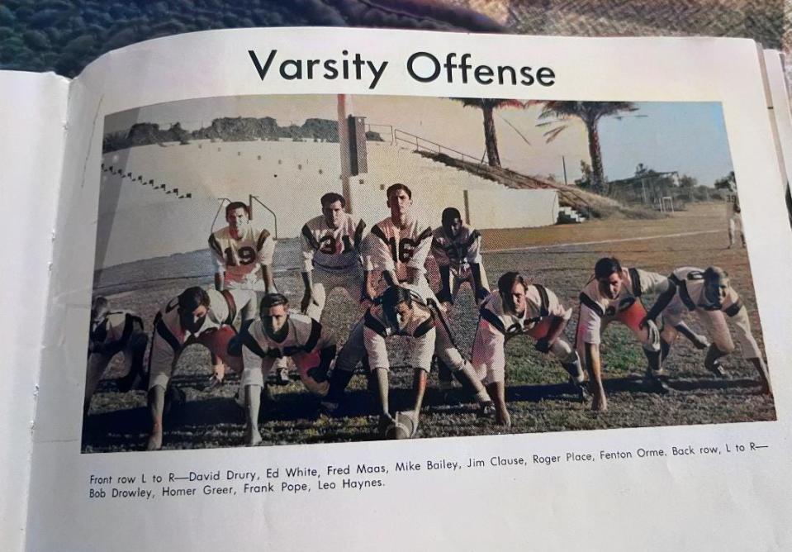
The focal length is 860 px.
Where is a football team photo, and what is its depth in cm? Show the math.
Location: (414, 273)
Opposite edges: (97, 278), (746, 263)
Span in the image = sqrt((746 - 97)^2 + (278 - 263)^2) = 649 px
Real span: about 19.5 cm
Depth = focal length * real span / span in the image = 860 * 19.5 / 649 = 25.8 cm
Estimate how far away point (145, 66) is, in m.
0.264
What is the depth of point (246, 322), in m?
0.254
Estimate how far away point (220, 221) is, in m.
0.258
